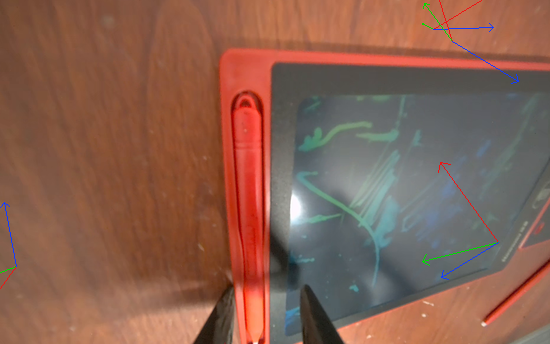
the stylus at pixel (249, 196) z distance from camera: 7.0 cm.
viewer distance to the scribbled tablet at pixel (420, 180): 9.7 cm.
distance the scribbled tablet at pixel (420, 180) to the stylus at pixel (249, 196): 8.3 cm.
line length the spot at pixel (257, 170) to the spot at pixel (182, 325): 8.3 cm.
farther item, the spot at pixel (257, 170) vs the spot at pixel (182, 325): The spot at pixel (182, 325).
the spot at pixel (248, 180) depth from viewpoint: 6.8 cm.
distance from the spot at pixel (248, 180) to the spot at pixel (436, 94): 8.0 cm.
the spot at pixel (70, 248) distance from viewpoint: 6.4 cm.
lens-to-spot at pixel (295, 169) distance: 7.4 cm.
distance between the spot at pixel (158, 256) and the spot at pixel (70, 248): 2.7 cm.
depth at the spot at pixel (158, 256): 7.4 cm.
